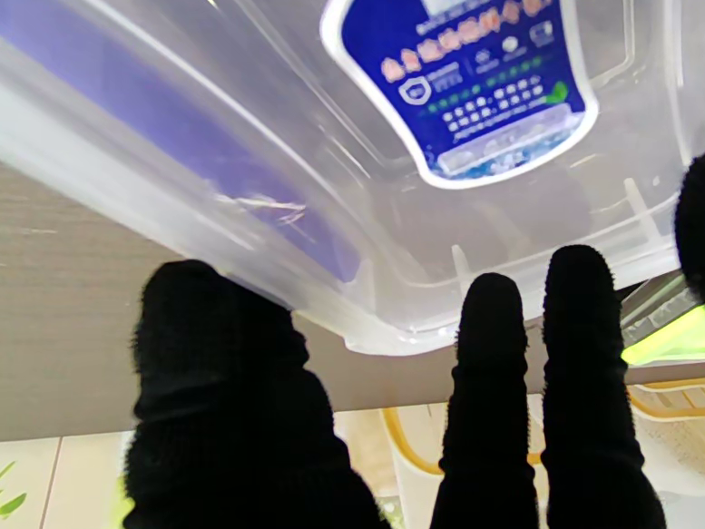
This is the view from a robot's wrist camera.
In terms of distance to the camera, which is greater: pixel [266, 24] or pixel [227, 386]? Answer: pixel [266, 24]
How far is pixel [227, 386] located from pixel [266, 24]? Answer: around 9.9 centimetres
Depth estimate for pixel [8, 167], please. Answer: around 17.7 centimetres
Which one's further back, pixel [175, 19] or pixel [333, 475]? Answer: pixel [175, 19]
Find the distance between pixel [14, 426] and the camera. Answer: around 35.9 centimetres
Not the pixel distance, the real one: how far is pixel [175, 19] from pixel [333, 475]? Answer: around 12.0 centimetres
